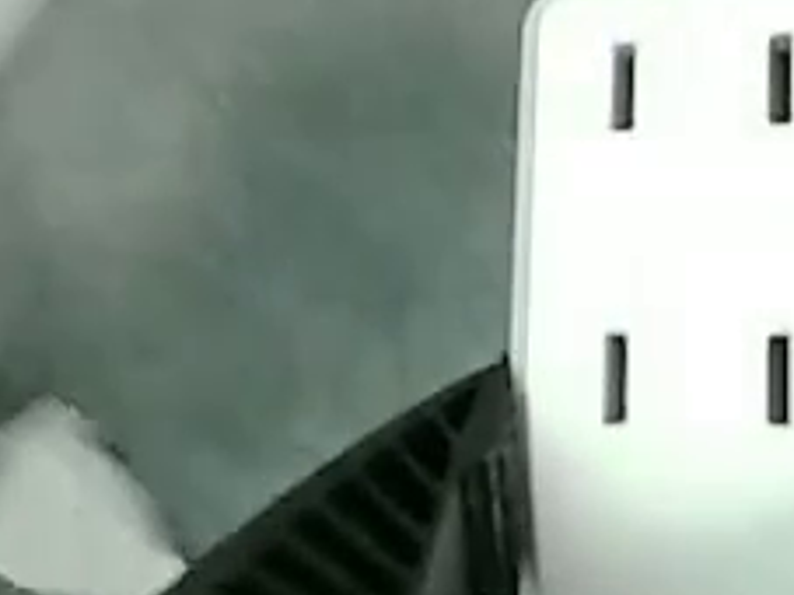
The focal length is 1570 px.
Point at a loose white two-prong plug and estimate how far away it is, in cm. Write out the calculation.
Position in the image: (40, 516)
Endpoints: (16, 587), (70, 409)
Size in the image = √((70 - 16)² + (587 - 409)²) = 186 px
Real size ≈ 2.4 cm
Depth = focal length · real size / size in the image = 1570 · 2.4 / 186 = 20.3 cm
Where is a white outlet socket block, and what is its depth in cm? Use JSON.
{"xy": [718, 236], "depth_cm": 12.3}
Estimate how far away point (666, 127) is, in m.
0.12
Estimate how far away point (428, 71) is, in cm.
20.2
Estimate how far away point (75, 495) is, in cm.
20.3
